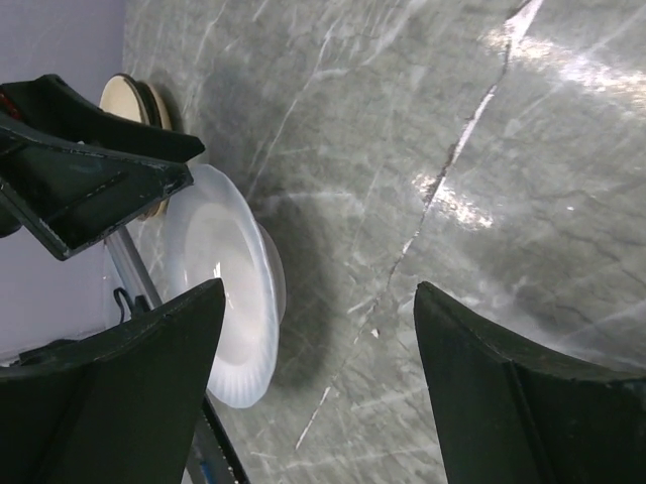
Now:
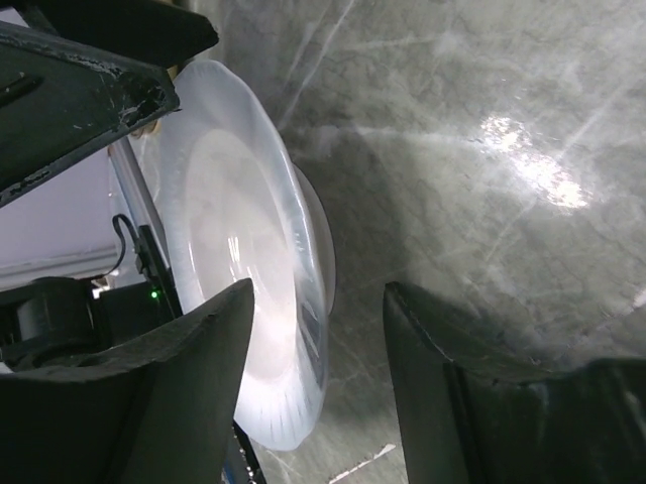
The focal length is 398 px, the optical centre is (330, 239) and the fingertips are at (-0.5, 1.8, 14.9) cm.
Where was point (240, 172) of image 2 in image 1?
[222, 228]
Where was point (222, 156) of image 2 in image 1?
[210, 220]
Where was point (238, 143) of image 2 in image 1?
[221, 209]
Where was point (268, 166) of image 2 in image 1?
[241, 216]
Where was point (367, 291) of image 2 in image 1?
[303, 288]
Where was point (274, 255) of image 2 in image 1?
[245, 280]
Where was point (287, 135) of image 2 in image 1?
[251, 204]
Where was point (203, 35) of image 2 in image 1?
[196, 146]
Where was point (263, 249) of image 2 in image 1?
[238, 278]
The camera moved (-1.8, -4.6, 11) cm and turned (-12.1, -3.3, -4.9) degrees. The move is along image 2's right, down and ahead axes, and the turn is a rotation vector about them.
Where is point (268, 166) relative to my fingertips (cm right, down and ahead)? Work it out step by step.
In image 1: (241, 216)
Lens distortion: small
Corrected for the turn = (241, 216) rotated by (12.1, 3.3, 4.9) degrees = (268, 123)
Parallax in y = 123 - 166 = -43 px
Pixels from centre = 123 - 239 = -116 px
Depth = (focal length × move down - pixels from centre × move ahead) / parallax = (398 × (-4.6) - (-116) × 11) / (-43) = (-1830.8 - (-1276)) / (-43) = -554.8 / (-43) = 12.9 cm
Right of the camera = (x - centre x) × depth / focal length = (268 - 330) × 12.9 / 398 = -2.0 cm
Down from the camera = (y - centre y) × depth / focal length = (166 - 239) × 12.9 / 398 = -2.4 cm
From the fingertips = (right, down, depth) - fingertips = (-2.0, -2.4, 12.9) - (-0.5, 1.8, 14.9) = (-1.5, -4.2, -2.0) cm
Between the fingers? no
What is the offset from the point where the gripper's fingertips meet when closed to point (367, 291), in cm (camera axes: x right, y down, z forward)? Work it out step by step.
In image 1: (303, 288)
Lens distortion: small
Corrected for the turn = (303, 288) rotated by (12.1, 3.3, 4.9) degrees = (326, 202)
Parallax in y = 202 - 291 = -89 px
Pixels from centre = 202 - 239 = -37 px
Depth = (focal length × move down - pixels from centre × move ahead) / parallax = (398 × (-4.6) - (-37) × 11) / (-89) = (-1830.8 - (-407)) / (-89) = -1423.8 / (-89) = 16.0 cm
Right of the camera = (x - centre x) × depth / focal length = (367 - 330) × 16.0 / 398 = 1.5 cm
Down from the camera = (y - centre y) × depth / focal length = (291 - 239) × 16.0 / 398 = 2.1 cm
From the fingertips = (right, down, depth) - fingertips = (1.5, 2.1, 16.0) - (-0.5, 1.8, 14.9) = (2.0, 0.3, 1.1) cm
Between the fingers? maybe
